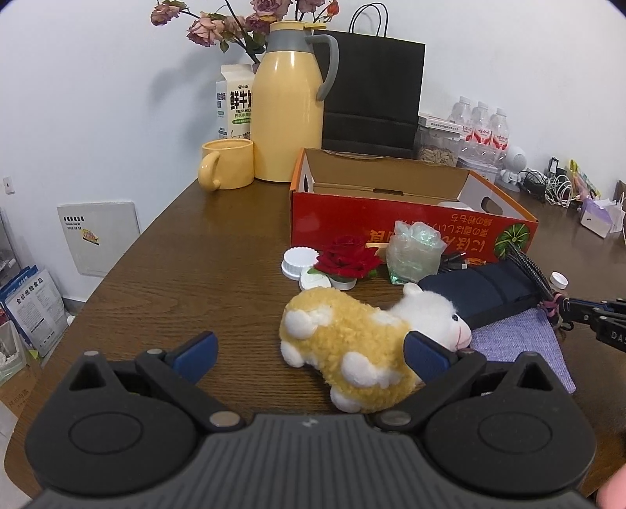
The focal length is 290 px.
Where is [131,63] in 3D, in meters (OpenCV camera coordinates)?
(-0.522, -0.575, 0.580)

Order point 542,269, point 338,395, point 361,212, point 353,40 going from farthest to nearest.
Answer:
point 353,40
point 542,269
point 361,212
point 338,395

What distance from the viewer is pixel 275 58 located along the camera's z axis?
0.418 m

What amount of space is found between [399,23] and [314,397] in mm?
816

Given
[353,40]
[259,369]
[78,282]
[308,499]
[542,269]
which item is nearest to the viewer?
[308,499]

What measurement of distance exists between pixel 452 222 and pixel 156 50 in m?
0.848

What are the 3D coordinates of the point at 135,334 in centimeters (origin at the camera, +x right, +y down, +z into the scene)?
(-15.0, 6.3, 21.2)

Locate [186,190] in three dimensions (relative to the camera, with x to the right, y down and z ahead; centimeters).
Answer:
(-22.7, -13.0, 48.9)

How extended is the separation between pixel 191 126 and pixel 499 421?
0.862 meters

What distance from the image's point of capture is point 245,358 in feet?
0.682

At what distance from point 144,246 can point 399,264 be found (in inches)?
11.88

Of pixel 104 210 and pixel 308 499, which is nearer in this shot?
pixel 308 499

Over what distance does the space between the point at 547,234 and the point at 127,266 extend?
0.714 m

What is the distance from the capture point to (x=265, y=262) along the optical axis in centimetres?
31.3

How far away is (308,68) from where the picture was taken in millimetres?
431

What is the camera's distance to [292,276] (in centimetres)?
28.8

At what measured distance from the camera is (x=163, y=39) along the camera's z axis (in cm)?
55.3

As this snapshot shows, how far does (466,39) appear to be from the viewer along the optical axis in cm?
53.5

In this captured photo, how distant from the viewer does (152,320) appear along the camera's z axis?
22.9cm

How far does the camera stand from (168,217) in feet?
1.307

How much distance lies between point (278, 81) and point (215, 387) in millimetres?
466

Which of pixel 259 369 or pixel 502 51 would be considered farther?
pixel 502 51

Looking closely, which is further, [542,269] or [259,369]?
[542,269]
